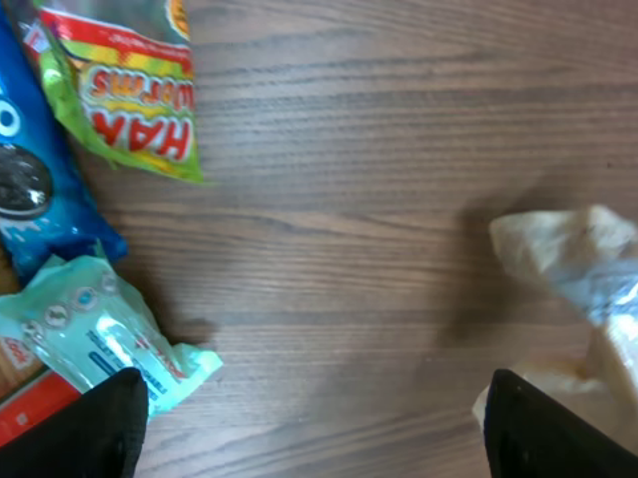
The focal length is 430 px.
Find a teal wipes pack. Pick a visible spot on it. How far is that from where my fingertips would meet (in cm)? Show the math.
Where the fingertips would meet: pixel (307, 392), depth ≈ 9.5 cm
Teal wipes pack: pixel (77, 316), depth ≈ 22.4 cm
Forward = object depth - fingertip depth = 22.4 - 9.5 = 12.9 cm
Right of the fingertips ≈ -12.1 cm
Down from the fingertips ≈ 0.6 cm
Straight-line distance = sqrt(forward^2 + right^2 + down^2) = sqrt(12.9^2 + (-12.1)^2 + 0.6^2) = 17.7 cm
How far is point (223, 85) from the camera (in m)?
0.26
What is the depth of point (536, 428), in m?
0.07
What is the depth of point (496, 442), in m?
0.09
